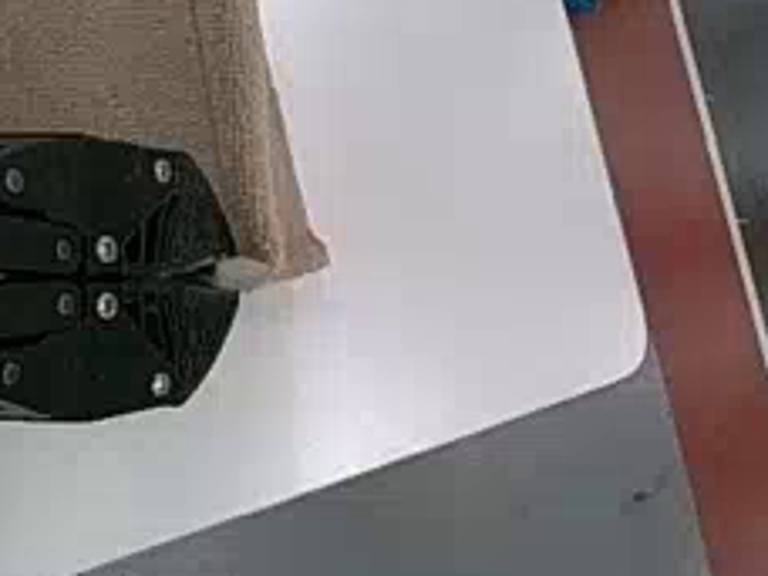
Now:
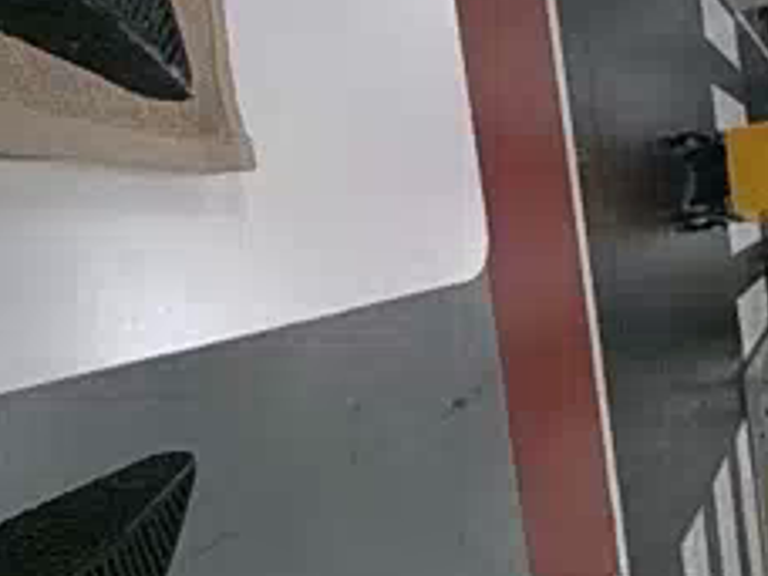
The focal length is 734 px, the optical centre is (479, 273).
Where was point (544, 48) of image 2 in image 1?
[689, 113]
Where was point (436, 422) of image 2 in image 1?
[615, 519]
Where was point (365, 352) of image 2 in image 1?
[532, 447]
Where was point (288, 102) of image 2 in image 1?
[396, 200]
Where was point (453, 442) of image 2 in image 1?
[635, 540]
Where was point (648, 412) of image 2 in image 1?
out of view
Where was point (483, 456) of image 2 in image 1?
[671, 554]
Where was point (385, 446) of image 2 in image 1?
[562, 548]
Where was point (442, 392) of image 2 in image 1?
[619, 485]
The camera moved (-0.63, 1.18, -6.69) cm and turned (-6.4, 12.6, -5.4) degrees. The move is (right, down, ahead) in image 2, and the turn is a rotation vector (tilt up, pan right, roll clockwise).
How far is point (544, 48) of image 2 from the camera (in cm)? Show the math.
Same point in image 1: (689, 113)
Lens distortion: small
Without the rotation = (689, 113) rotated by (6.4, -12.6, 5.4) degrees = (543, 46)
Shift in y = 46 − 48 = -2 px, too small to triangulate
Depth ≈ 291.5 cm
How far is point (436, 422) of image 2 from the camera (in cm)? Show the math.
Same point in image 1: (615, 519)
Lens distortion: small
Without the rotation = (615, 519) rotated by (6.4, -12.6, 5.4) degrees = (432, 432)
Shift in y = 432 − 422 = 10 px
Pixels from centre = 432 − 273 = 159 px
Depth = (focal length × move down − pixels from centre × move ahead) ÷ shift = (734 × 1.18 − 159 × (-6.69)) ÷ 10 = (866.12 − (-1063.71)) ÷ 10 = 1929.83 ÷ 10 = 193.0 cm
